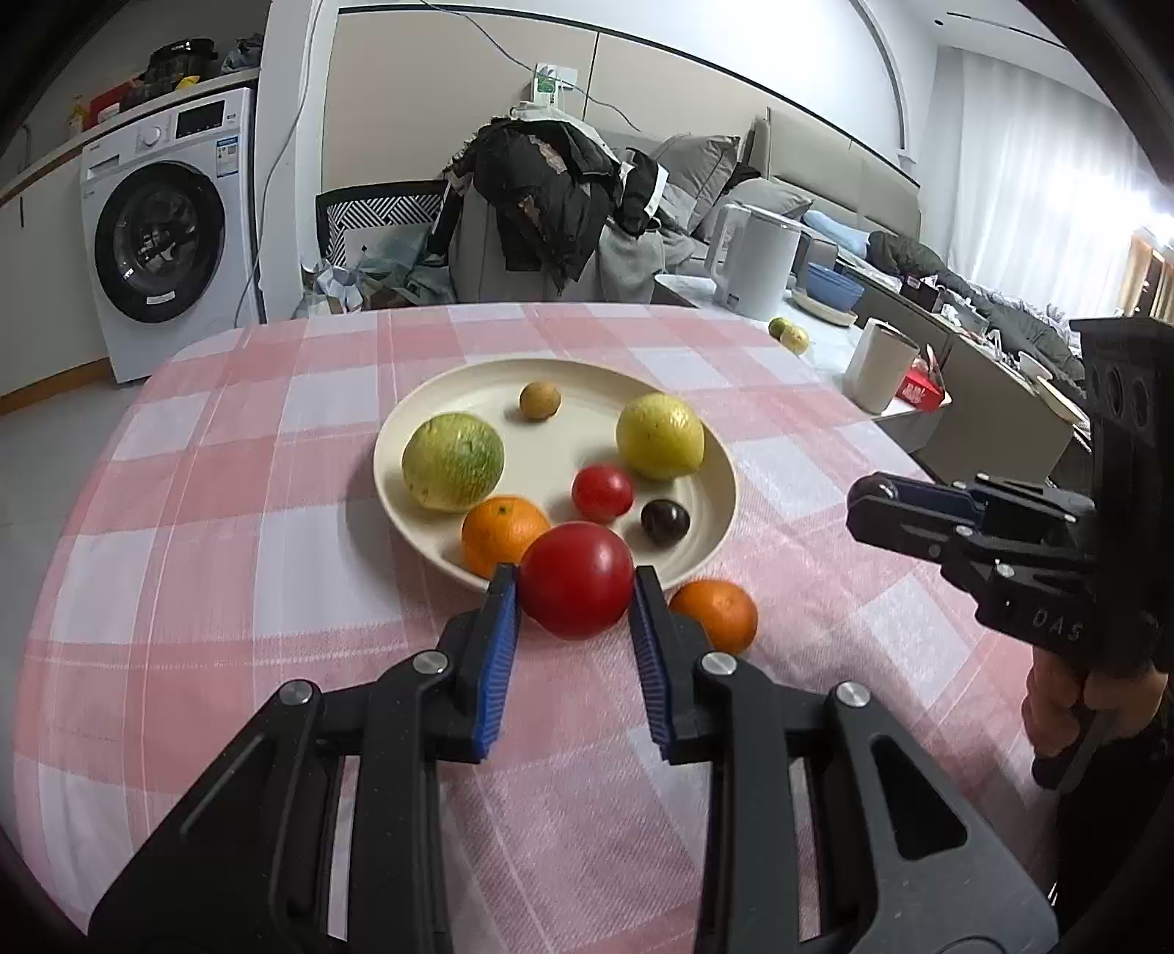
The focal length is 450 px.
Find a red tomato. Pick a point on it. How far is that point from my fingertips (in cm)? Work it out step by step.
Where the fingertips would meet: at (573, 577), depth ≈ 13.1 cm
Red tomato: at (577, 574), depth ≈ 10.5 cm
Forward = object depth - fingertip depth = 10.5 - 13.1 = -2.6 cm
Right of the fingertips ≈ 0.1 cm
Down from the fingertips ≈ -0.7 cm
Distance = sqrt(forward^2 + right^2 + down^2) = sqrt((-2.6)^2 + 0.1^2 + (-0.7)^2) = 2.7 cm
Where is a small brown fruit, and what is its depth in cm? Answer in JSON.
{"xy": [540, 398], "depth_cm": 28.3}
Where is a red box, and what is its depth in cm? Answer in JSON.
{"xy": [919, 392], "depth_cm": 66.1}
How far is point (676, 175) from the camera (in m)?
1.291
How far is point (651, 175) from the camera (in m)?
1.147
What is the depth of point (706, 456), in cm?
26.7
